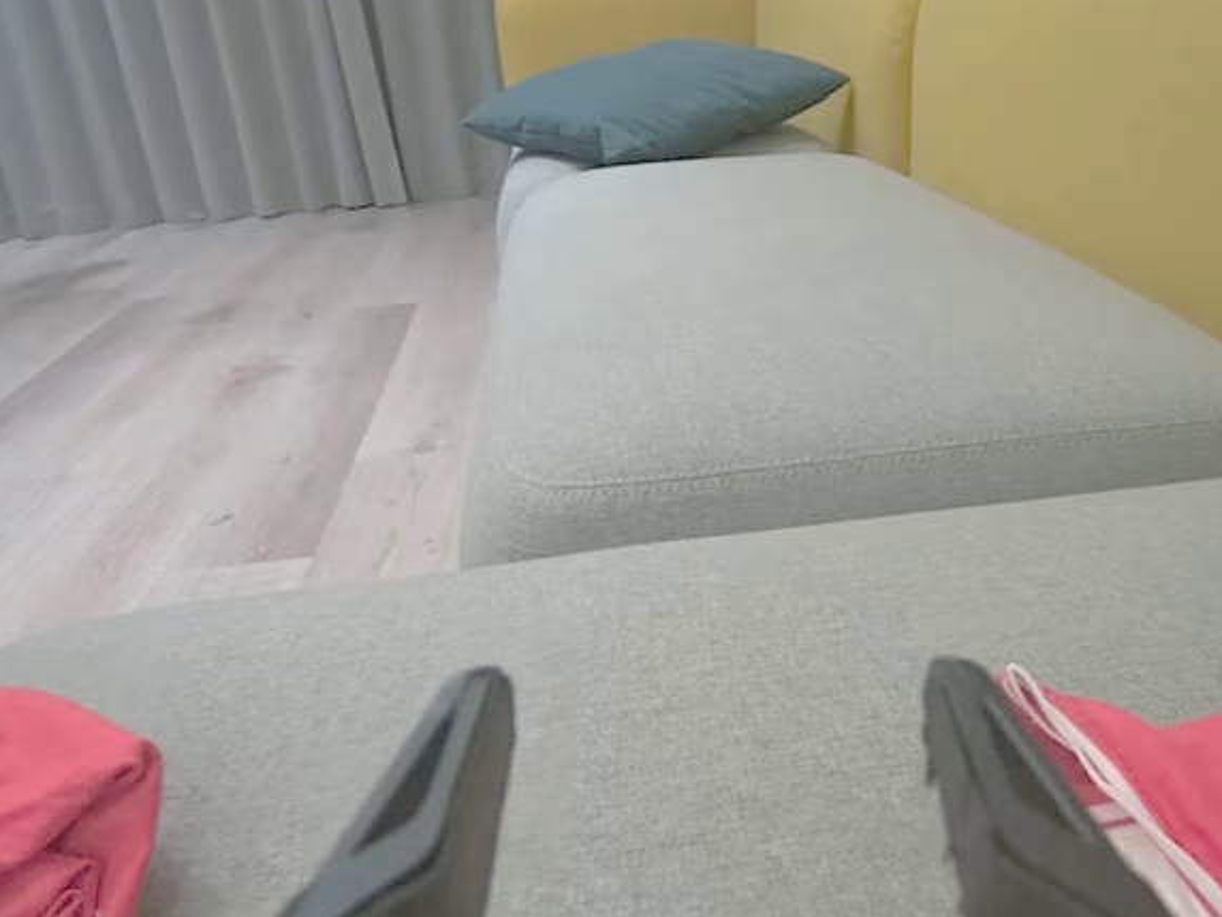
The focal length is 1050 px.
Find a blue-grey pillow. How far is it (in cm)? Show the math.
Pixel: (671, 97)
Edge pixels: (499, 142), (814, 64)
Size in the image = √((814 − 499)² + (142 − 64)²) = 325 px
Physical size ≈ 53.8 cm
Depth = focal length × physical size ÷ size in the image = 1050 × 53.8 ÷ 325 = 173.8 cm
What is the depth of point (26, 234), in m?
3.397
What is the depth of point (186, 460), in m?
1.595
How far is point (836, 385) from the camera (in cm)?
67.5
